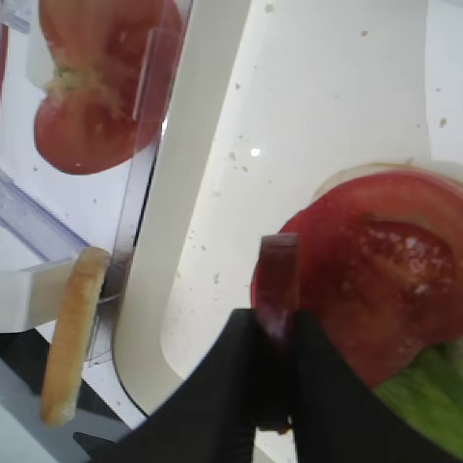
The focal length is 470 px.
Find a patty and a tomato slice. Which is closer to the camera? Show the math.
Patty: pixel (278, 289), depth ~ 10.9 cm
Tomato slice: pixel (417, 280), depth ~ 14.8 cm
Compare the depths: 10.9 < 14.8
Answer: patty
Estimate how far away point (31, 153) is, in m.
0.315
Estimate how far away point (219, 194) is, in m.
0.223
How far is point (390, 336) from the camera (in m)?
0.153
